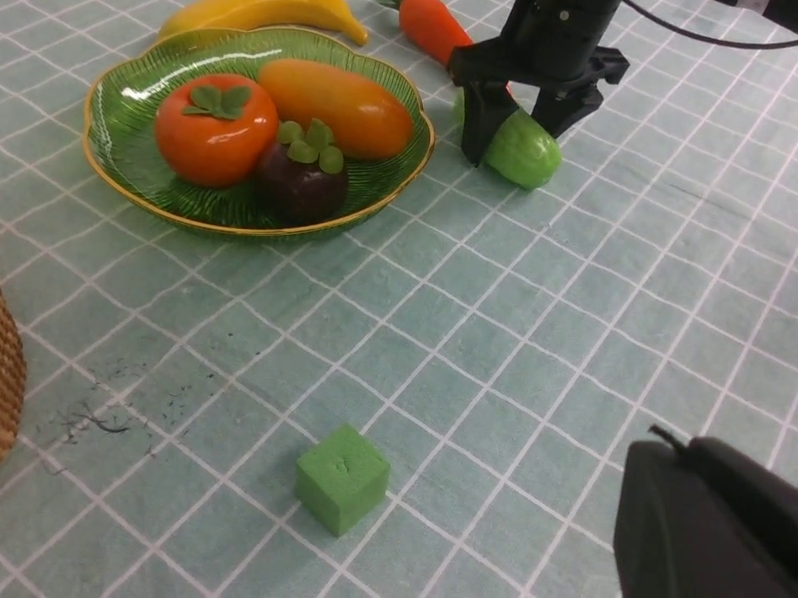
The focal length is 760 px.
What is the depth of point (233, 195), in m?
0.552
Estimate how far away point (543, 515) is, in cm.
41.9
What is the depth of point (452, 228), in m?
0.582
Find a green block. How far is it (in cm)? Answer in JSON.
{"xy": [341, 478], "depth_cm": 37.8}
